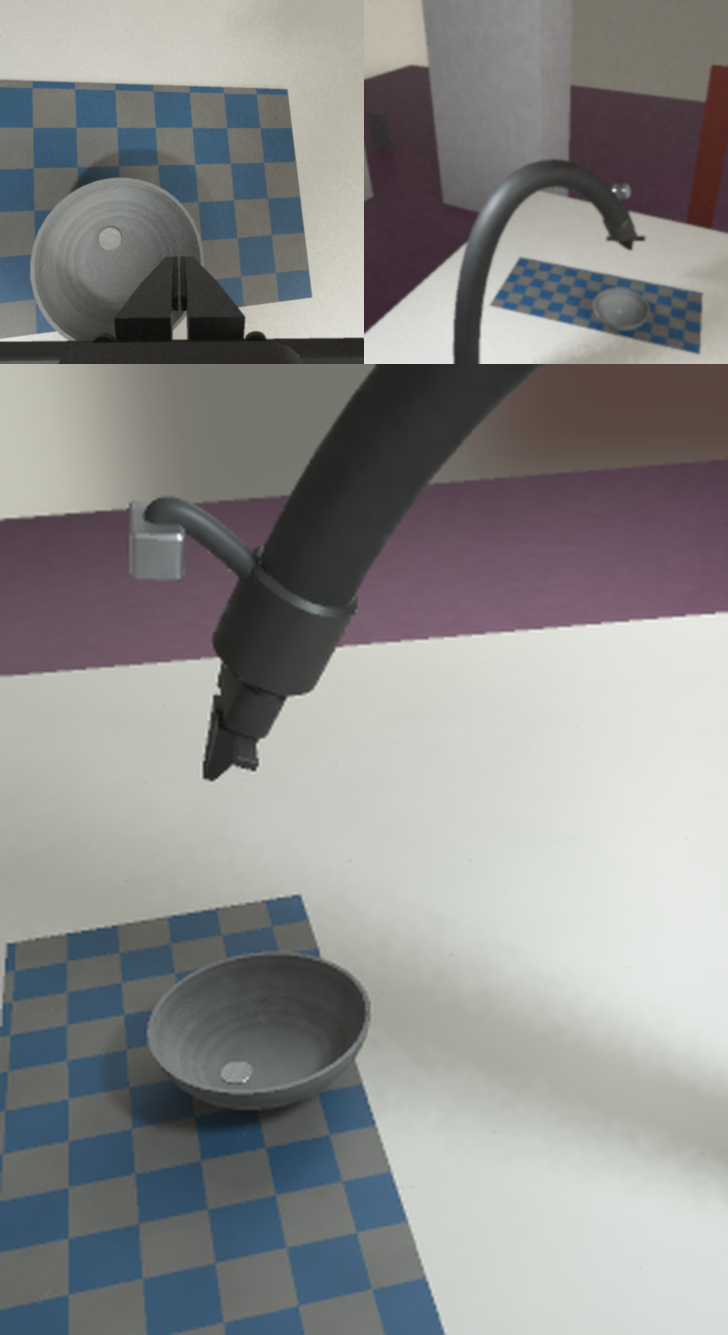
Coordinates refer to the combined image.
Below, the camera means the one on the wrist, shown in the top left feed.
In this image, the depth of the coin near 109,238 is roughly 317mm.
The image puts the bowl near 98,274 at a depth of 312mm.
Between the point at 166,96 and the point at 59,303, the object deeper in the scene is the point at 166,96.
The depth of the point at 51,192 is 316mm.
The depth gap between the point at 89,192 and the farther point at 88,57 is 51mm.
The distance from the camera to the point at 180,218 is 312mm.
